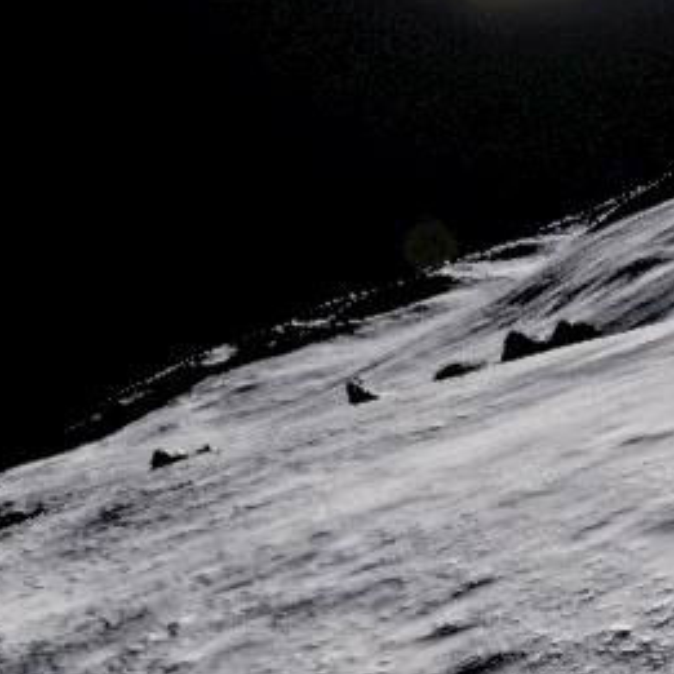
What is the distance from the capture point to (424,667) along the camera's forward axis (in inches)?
256

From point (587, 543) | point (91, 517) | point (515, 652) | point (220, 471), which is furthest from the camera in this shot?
point (91, 517)

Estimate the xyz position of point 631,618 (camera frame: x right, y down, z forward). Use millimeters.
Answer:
(2050, 1976, 5467)

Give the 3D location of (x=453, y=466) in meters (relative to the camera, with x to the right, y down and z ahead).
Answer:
(2.34, 2.64, 16.02)

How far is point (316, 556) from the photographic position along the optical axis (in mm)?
13459

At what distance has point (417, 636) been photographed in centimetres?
736

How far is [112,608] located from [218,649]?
8.11 meters

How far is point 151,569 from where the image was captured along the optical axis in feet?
67.8

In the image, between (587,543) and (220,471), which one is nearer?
(587,543)

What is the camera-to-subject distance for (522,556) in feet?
27.1

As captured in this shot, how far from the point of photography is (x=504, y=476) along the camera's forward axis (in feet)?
42.2

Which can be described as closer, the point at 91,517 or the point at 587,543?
the point at 587,543

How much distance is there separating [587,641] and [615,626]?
0.74ft

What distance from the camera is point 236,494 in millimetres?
28541

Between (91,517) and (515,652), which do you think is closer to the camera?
(515,652)

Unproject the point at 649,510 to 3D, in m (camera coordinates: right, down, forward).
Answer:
(3.06, 1.72, 7.73)

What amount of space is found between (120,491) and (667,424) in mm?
44653

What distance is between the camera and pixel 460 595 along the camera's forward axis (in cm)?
798

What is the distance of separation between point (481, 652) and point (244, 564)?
1015 cm

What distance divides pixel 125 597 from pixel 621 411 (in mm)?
11418

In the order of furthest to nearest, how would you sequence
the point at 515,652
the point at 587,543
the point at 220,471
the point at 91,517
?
1. the point at 91,517
2. the point at 220,471
3. the point at 587,543
4. the point at 515,652

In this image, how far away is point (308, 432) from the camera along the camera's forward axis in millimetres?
38564

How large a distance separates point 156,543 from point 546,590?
2015cm
